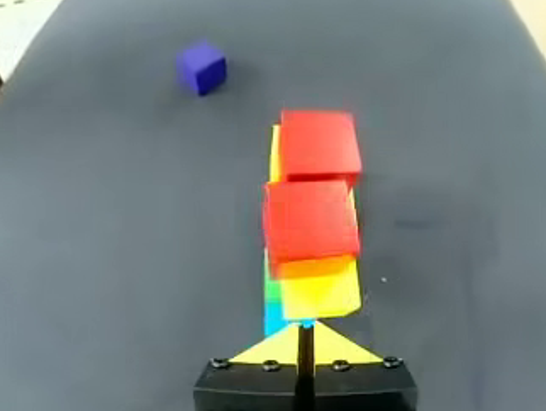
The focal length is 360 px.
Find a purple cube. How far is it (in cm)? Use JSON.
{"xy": [200, 65], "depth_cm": 26.5}
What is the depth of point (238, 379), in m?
0.076
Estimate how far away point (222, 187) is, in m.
0.254
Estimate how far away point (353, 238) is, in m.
0.124
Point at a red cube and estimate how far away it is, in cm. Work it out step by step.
Position in the image: (317, 141)
Opposite edges: (280, 149), (358, 149)
Apparent size = 358 - 280 = 78 px
Physical size: about 3.0 cm
Distance from the camera = focal length * physical size / apparent size = 360 * 3.0 / 78 = 13.8 cm
